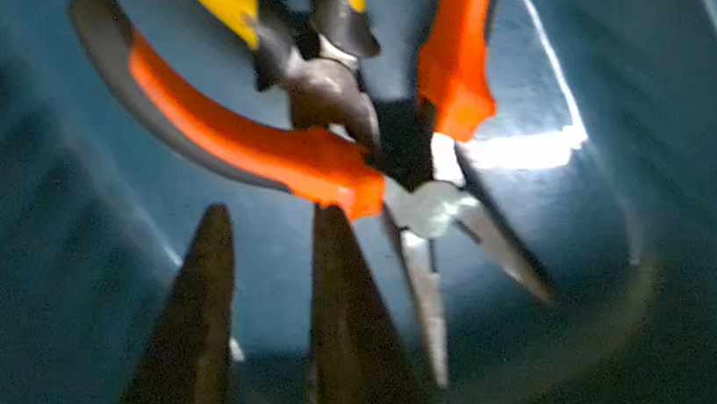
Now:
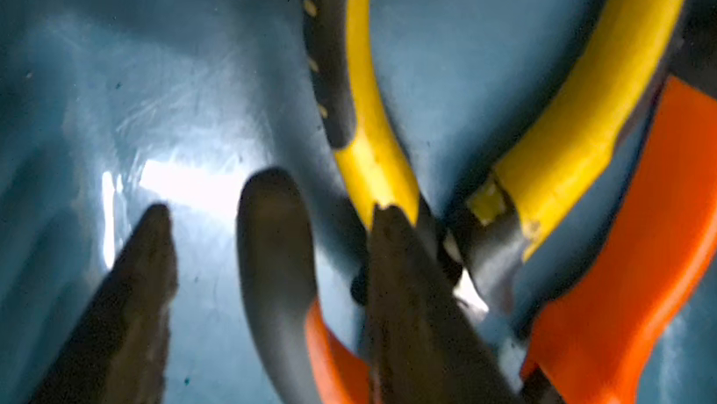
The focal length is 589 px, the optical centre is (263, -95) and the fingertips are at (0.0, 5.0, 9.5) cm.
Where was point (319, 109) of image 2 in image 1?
out of view
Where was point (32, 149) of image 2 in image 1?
out of view
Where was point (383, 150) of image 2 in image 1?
out of view
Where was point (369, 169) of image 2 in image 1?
out of view
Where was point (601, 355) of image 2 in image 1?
[446, 59]
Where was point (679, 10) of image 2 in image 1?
out of view
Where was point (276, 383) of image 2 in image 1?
[140, 121]
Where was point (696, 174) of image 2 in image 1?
out of view
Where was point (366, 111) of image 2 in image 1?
out of view
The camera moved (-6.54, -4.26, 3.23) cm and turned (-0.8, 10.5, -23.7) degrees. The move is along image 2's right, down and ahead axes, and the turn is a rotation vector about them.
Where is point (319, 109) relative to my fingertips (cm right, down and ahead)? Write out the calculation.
In image 1: out of view, so can't triangulate
Depth by eye ≈ 11.2 cm
Right of the camera ≈ 1.1 cm
Down from the camera ≈ 3.6 cm
From the fingertips = (right, down, depth) − fingertips = (1.1, 3.6, 11.2) − (0.0, 5.0, 9.5) = (1.1, -1.4, 1.7) cm
Between the fingers? no
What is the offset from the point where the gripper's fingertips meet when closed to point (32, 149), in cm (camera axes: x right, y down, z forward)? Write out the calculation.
In image 1: out of view, so can't triangulate
Depth by eye ≈ 11.2 cm
Right of the camera ≈ -4.4 cm
Down from the camera ≈ 4.4 cm
From the fingertips = (right, down, depth) − fingertips = (-4.4, 4.4, 11.2) − (0.0, 5.0, 9.5) = (-4.4, -0.6, 1.7) cm
Between the fingers? no
